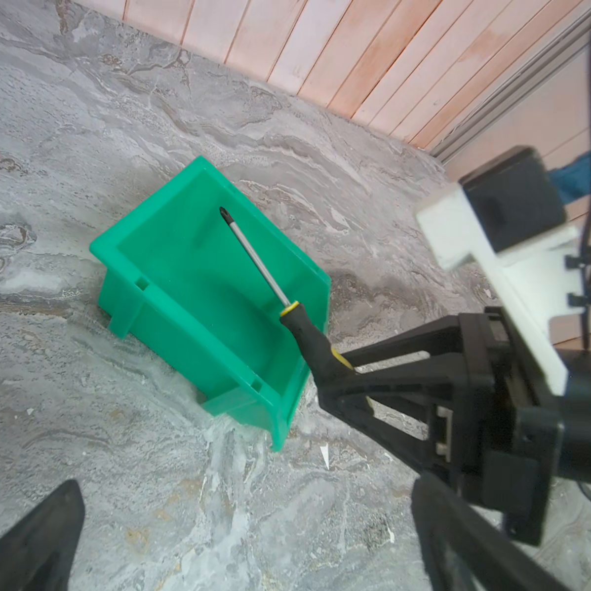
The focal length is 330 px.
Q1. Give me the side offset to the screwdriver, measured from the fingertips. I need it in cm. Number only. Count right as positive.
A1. +4.4

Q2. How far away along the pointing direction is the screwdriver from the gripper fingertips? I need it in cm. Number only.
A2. 9.1

